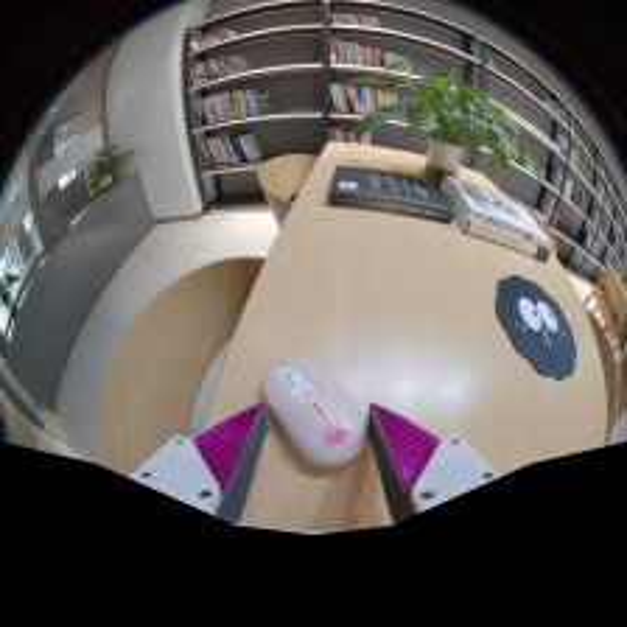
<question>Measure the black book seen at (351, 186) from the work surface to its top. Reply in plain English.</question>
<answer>It's 3.2cm tall.</answer>
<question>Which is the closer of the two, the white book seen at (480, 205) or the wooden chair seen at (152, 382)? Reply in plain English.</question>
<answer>The wooden chair is closer to the camera.</answer>
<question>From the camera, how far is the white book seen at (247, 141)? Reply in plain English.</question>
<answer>The camera is 157.3cm from the white book seen at (247, 141).</answer>
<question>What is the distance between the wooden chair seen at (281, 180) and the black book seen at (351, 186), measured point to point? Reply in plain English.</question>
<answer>Best guess: 43.6cm.</answer>
